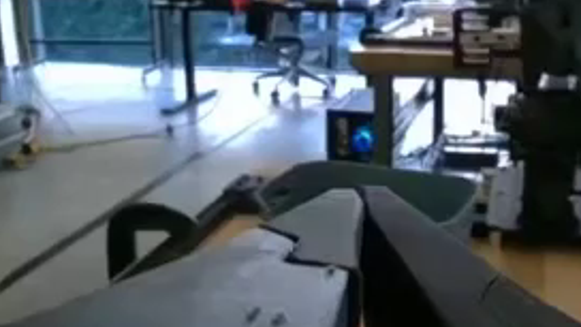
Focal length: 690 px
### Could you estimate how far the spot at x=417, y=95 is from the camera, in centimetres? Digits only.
309.4

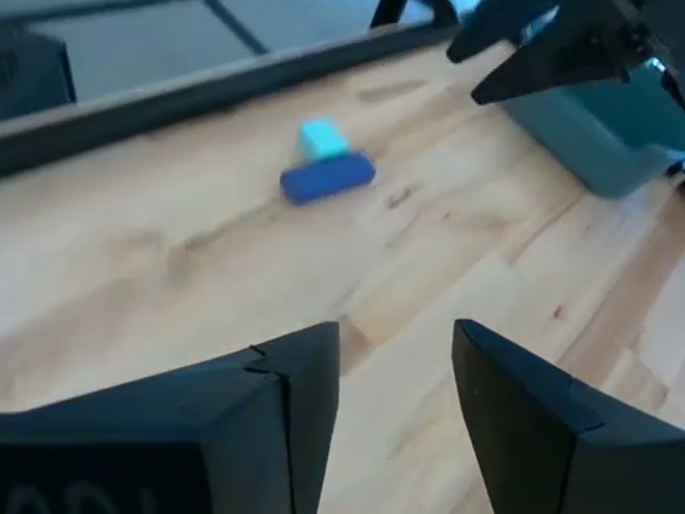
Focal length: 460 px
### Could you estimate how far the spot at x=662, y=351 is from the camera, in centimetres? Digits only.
37.4

